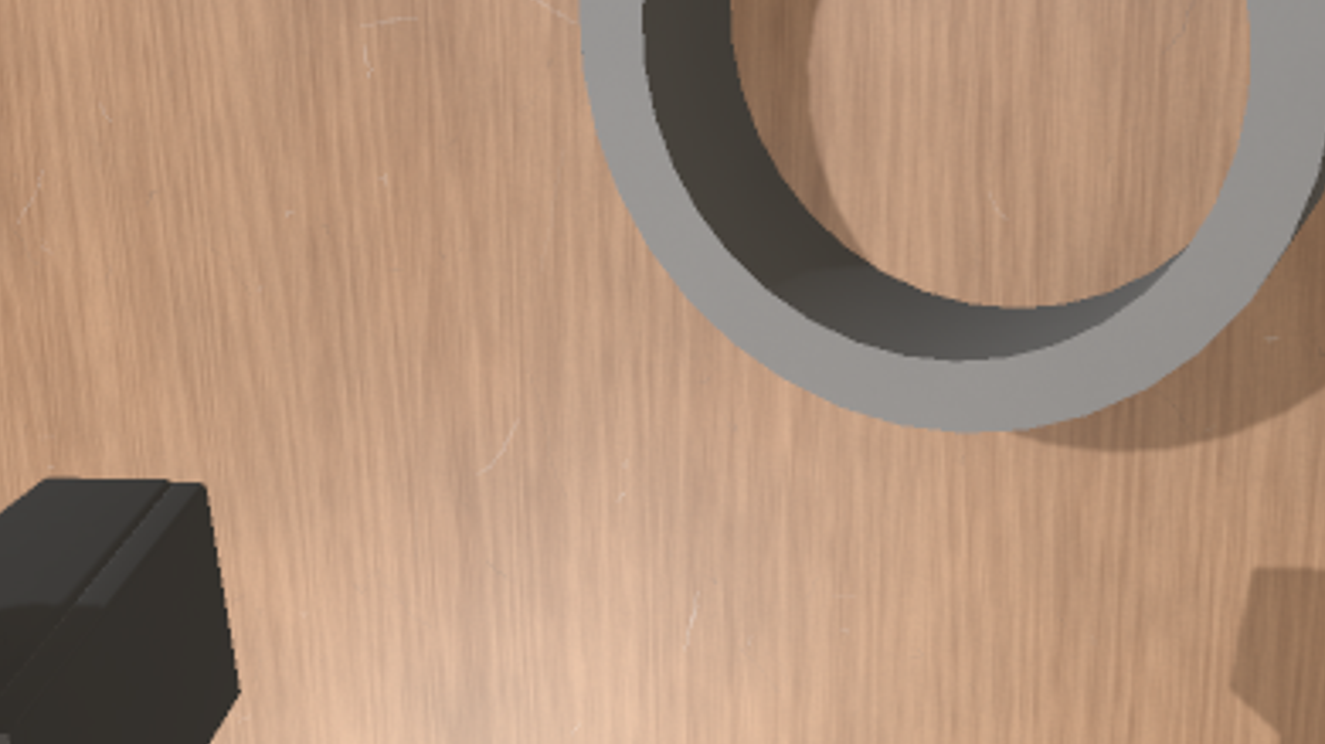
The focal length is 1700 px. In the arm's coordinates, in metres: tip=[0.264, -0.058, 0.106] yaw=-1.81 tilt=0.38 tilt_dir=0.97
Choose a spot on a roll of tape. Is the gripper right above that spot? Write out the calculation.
Roll of tape: at (701, 110)
Where the gripper would land: (1176, 307)
Offset right in the image ≈ -0.068 m
Offset up in the image ≈ 0.015 m
Image right, in the arm's axes = (cos(yaw), sin(yaw)) = (cos(-1.81), sin(-1.81)) = (-0.237, -0.972)
Image up, in the arm's axes = (-sin(yaw), cos(yaw)) = (0.972, -0.237)
Move = offset right * image right + offset up * image up = -0.068 * (-0.237, -0.972) + 0.015 * (0.972, -0.237) = (0.031, 0.063) m
Goal = tip + move = (0.264, -0.058) + (0.031, 0.063) = (0.295, 0.005) m
Distance to move = sqrt(0.031^2 + 0.063^2) = 0.070 m
Lined up (within 0.02 m)? 0.070 >= 0.02, so no
